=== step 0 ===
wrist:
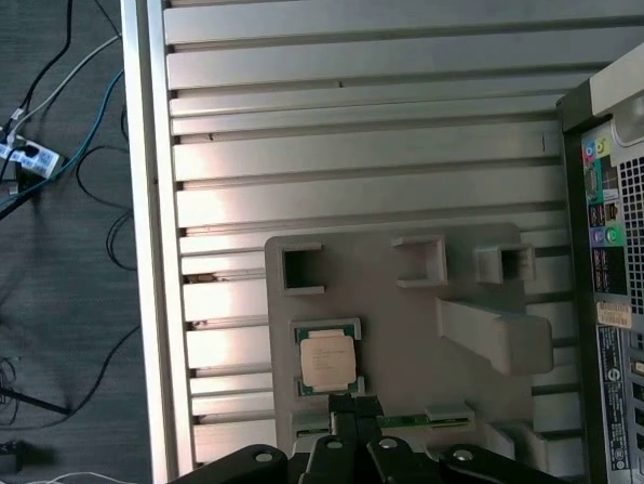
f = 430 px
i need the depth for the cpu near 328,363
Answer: 338 millimeters.
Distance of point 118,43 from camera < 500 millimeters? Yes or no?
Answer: No.
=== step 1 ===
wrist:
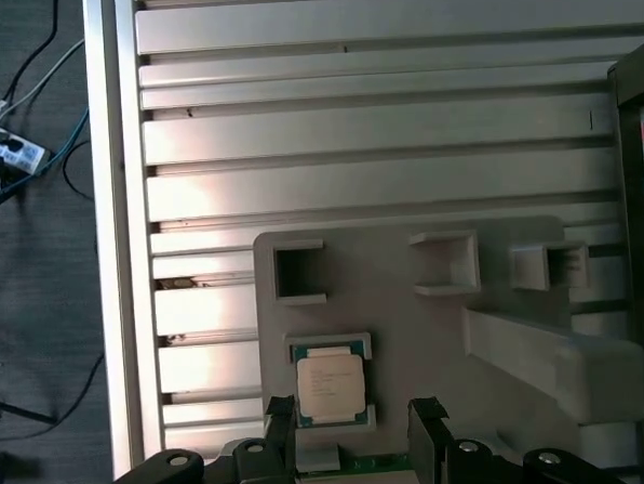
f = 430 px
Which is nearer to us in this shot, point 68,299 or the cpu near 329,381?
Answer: The cpu near 329,381.
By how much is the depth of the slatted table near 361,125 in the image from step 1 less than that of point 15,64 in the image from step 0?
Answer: 890 millimeters.
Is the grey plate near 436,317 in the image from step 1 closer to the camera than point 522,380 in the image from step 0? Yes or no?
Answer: Yes.
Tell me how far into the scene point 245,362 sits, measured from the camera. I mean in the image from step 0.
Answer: 359 millimeters.
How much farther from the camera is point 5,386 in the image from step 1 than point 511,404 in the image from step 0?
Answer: 746 millimeters.
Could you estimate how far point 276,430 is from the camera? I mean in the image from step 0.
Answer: 354 millimeters.
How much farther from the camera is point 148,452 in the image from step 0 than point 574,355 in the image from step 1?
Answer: 1000 millimeters.
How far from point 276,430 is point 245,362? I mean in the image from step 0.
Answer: 62 millimeters.
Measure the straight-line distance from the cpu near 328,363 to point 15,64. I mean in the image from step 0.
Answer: 1342 millimeters.
